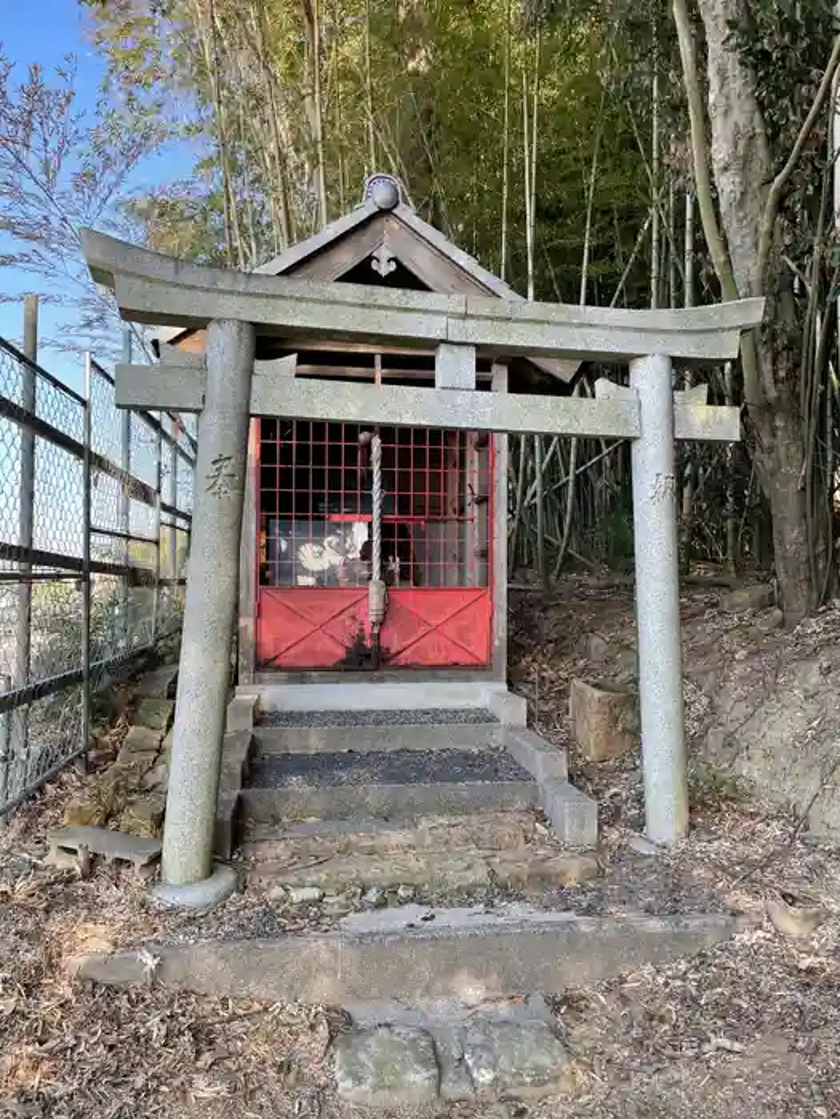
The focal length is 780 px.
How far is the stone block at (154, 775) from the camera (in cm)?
412.1
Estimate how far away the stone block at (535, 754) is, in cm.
423.8
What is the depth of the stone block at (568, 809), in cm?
363.3
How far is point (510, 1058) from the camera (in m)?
2.427
